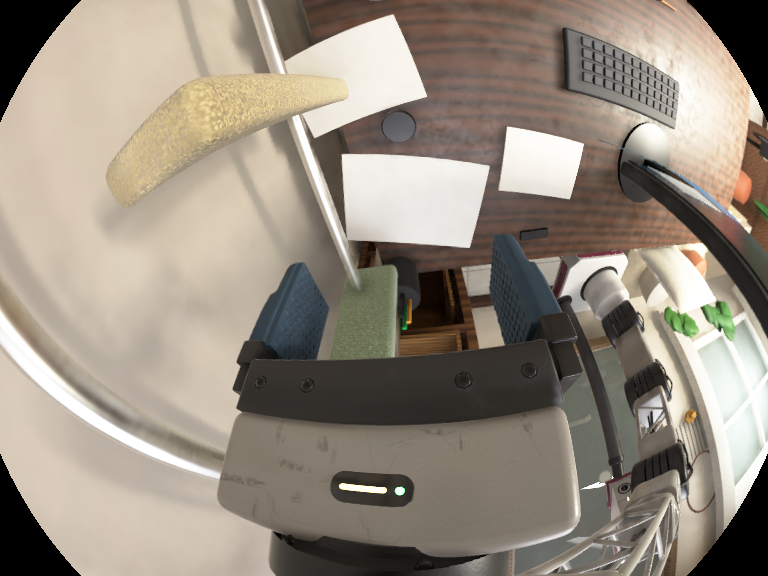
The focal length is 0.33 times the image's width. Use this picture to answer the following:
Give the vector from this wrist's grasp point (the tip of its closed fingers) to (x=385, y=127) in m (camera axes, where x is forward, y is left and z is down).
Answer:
(0.309, 0.006, -0.319)

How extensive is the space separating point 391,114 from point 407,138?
6.1cm

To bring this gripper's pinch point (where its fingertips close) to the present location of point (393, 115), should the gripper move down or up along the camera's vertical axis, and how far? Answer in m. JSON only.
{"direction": "up", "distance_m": 0.337}

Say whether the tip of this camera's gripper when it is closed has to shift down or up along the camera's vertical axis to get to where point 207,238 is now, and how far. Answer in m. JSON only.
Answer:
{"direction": "up", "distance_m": 0.075}

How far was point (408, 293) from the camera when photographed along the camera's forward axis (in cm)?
62.8

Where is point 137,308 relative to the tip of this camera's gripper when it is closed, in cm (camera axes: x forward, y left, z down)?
(7.4, 31.5, 3.2)

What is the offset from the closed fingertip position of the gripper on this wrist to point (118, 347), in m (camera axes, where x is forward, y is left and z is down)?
(0.038, 0.317, 0.075)

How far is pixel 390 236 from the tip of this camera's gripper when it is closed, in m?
0.546

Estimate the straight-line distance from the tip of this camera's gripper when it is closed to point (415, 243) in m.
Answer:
0.558

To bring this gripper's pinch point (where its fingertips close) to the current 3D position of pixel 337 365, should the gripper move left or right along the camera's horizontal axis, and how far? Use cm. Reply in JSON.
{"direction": "left", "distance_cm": 2.2}

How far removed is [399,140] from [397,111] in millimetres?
63

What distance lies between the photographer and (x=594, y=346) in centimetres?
124.0

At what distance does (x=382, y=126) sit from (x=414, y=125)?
0.065 meters

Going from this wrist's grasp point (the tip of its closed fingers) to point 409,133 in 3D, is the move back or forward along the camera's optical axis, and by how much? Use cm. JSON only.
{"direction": "forward", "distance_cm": 31.5}

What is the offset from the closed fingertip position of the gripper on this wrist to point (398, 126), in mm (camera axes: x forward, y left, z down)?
(306, -20, -320)

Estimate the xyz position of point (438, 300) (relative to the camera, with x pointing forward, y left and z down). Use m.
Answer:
(1.187, -0.261, 0.060)

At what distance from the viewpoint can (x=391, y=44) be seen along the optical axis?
0.327 meters

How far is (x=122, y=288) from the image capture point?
185 mm

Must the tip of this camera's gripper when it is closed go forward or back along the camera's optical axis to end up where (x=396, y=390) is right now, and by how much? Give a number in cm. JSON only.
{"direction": "back", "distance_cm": 7.0}

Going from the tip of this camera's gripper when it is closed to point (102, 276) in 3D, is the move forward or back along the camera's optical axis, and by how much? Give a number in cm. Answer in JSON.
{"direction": "forward", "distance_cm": 2.5}
